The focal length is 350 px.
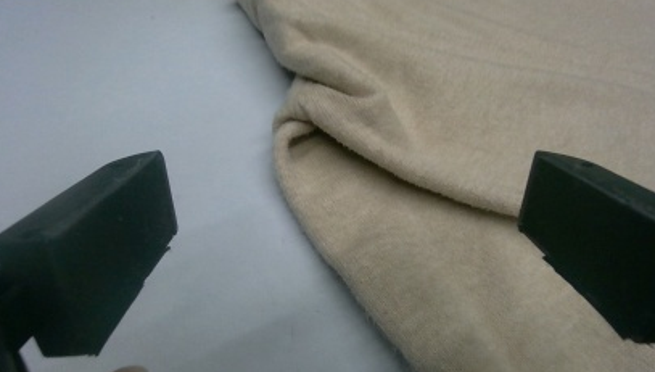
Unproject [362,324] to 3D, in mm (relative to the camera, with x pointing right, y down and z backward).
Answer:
(12, 46, -116)

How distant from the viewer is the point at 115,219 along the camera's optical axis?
0.216 ft

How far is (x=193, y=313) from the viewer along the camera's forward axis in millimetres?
117

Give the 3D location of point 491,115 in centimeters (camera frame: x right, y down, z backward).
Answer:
(8.8, -3.8, -18.7)

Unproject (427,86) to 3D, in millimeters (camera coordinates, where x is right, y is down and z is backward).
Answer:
(54, -54, -189)

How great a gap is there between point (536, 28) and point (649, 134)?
0.426 feet

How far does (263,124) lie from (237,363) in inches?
4.53

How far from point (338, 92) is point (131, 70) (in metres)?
0.141

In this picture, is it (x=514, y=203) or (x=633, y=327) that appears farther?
(x=514, y=203)

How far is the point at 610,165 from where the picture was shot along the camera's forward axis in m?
0.165

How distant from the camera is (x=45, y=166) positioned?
15.9 centimetres

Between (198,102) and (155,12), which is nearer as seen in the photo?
(198,102)

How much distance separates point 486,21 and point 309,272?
25.5 centimetres

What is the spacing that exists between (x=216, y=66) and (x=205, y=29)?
0.055m

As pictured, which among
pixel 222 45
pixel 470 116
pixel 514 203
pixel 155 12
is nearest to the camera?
pixel 514 203

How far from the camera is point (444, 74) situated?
19.3 cm

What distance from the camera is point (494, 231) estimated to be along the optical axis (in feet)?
0.454

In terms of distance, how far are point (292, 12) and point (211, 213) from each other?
12.2 centimetres

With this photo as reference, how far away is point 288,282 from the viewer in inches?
4.93

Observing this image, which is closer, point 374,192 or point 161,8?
point 374,192

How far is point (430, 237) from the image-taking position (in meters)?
0.136

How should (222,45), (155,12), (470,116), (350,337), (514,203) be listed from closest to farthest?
(350,337), (514,203), (470,116), (222,45), (155,12)

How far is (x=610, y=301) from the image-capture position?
6.4 cm
